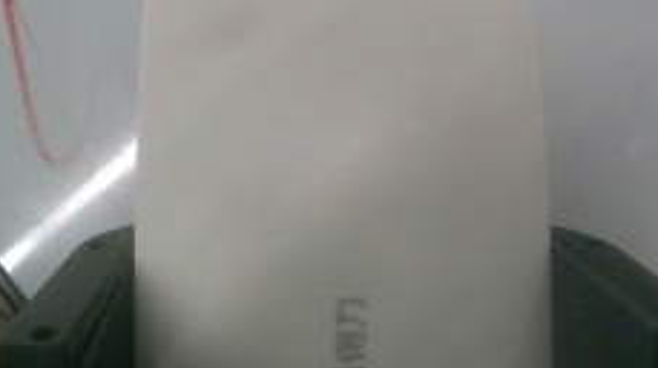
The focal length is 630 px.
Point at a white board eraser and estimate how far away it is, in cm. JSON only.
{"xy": [343, 202], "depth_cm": 9.1}
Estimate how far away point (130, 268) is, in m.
0.090
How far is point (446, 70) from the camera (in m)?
0.094
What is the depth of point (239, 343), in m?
0.088
